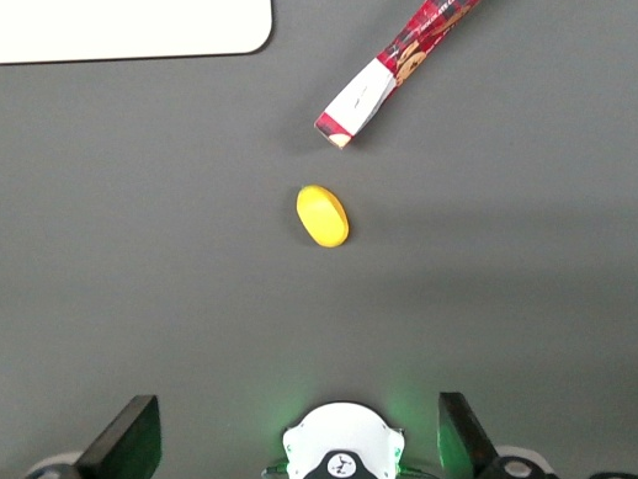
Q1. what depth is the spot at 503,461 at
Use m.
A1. 0.106 m

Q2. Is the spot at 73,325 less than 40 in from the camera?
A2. yes

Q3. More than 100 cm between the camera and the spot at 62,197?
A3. no

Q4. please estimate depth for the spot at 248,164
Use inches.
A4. 23.0 in

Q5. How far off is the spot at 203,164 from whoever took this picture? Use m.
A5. 0.587 m

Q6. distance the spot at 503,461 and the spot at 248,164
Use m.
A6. 0.516 m

